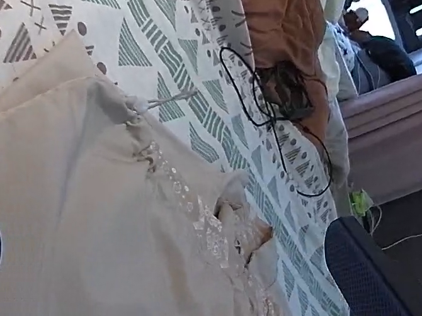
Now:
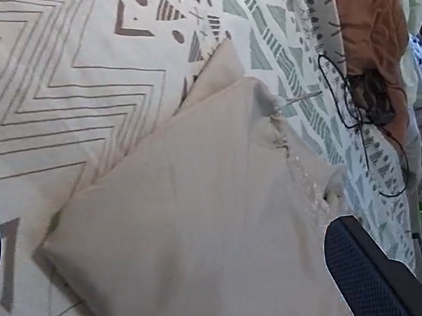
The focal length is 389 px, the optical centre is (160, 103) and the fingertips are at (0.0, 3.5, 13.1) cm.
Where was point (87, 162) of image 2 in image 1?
out of view
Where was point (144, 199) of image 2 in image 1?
out of view
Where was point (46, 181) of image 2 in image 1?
out of view
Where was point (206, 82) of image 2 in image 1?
[26, 86]
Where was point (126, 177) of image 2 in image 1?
out of view
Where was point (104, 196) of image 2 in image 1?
out of view
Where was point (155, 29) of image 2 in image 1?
out of view
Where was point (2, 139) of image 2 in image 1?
out of view
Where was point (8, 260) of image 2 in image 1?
out of view
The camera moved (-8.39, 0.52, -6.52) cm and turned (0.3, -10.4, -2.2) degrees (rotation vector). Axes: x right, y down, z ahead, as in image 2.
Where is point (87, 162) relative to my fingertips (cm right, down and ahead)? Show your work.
Same point in image 1: out of view, so can't triangulate
Depth ≈ 21.1 cm
Right of the camera = (x − centre x) × depth ÷ focal length = (87 − 160) × 21.1 ÷ 389 = -4.0 cm
Down from the camera = (y − centre y) × depth ÷ focal length = (162 − 103) × 21.1 ÷ 389 = 3.2 cm
Offset = (right, down, depth) − fingertips = (-4.0, 3.2, 21.1) − (0.0, 3.5, 13.1) = (-4.0, -0.3, 8.0) cm
Between the fingers? no
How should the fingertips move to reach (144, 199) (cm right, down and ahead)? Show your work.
Same point in image 1: out of view, so can't triangulate
Depth ≈ 21.6 cm
Right of the camera = (x − centre x) × depth ÷ focal length = (144 − 160) × 21.6 ÷ 389 = -0.9 cm
Down from the camera = (y − centre y) × depth ÷ focal length = (199 − 103) × 21.6 ÷ 389 = 5.3 cm
Offset = (right, down, depth) − fingertips = (-0.9, 5.3, 21.6) − (0.0, 3.5, 13.1) = (-0.9, 1.8, 8.5) cm
Between the fingers? no
